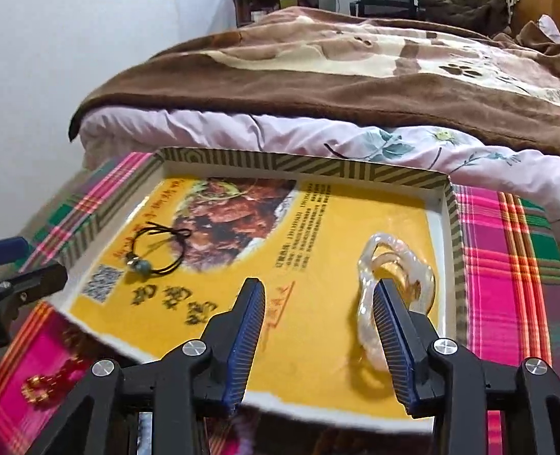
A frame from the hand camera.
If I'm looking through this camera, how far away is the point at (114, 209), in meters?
0.301 meters

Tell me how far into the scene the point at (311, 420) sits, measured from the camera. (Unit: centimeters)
16.3 centimeters

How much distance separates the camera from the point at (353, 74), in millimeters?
699 millimeters

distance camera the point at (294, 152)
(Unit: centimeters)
51.3 centimeters

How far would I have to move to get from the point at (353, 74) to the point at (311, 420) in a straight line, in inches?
29.4 inches

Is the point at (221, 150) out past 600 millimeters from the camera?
no

